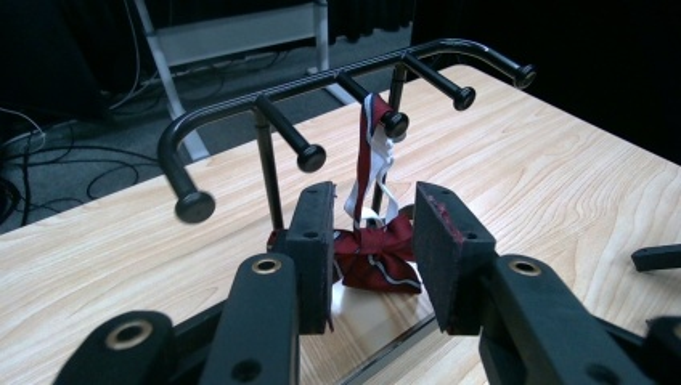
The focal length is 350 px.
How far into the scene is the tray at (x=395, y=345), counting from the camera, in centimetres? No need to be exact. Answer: 24 cm
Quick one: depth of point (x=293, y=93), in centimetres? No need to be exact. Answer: 17 cm
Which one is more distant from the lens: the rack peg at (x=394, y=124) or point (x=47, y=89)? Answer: point (x=47, y=89)
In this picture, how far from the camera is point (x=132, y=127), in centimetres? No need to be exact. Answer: 157 cm
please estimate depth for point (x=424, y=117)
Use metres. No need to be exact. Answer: 0.49 m
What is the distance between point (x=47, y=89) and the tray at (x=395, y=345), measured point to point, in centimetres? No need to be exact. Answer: 165 cm
